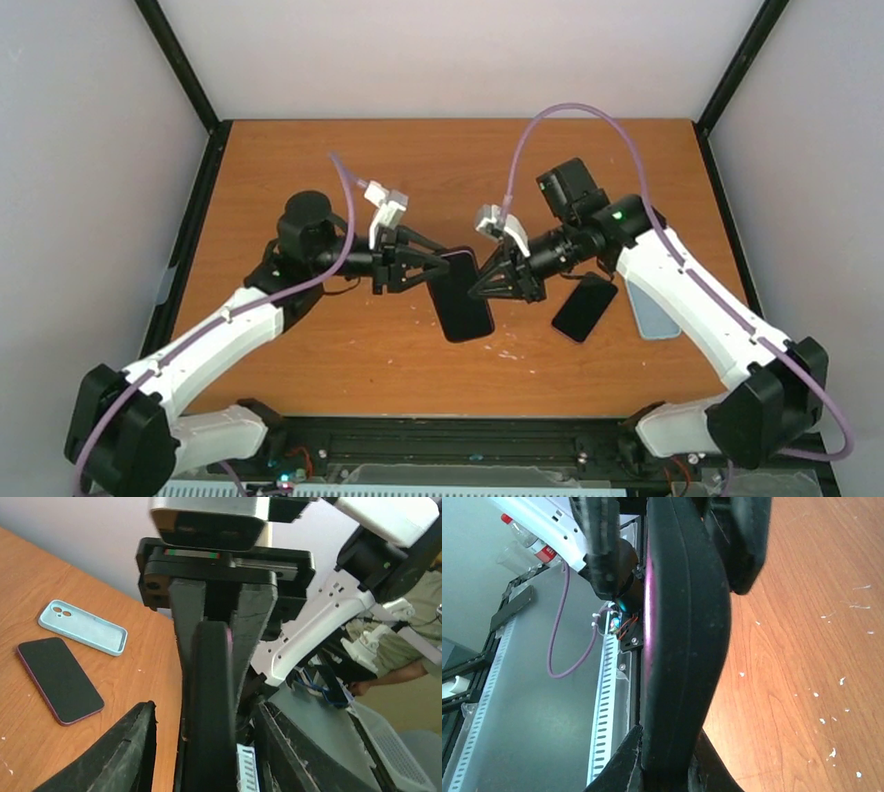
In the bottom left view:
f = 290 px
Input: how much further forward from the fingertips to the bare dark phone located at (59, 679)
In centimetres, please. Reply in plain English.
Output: That'd be 27 centimetres.
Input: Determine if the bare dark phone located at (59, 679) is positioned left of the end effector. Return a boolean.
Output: True
